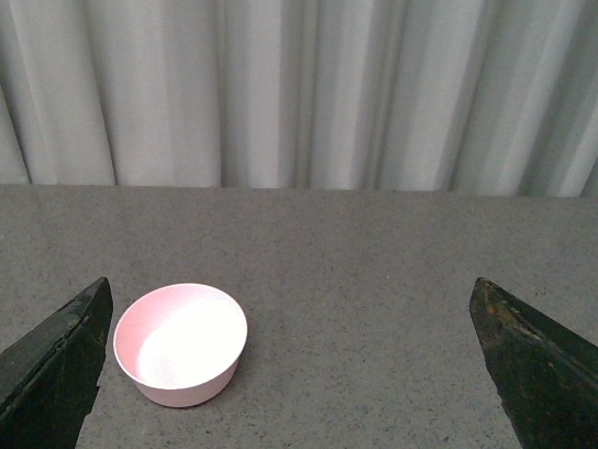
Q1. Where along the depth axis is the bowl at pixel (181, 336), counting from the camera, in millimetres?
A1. 448 mm

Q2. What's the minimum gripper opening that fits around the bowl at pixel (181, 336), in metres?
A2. 0.123 m

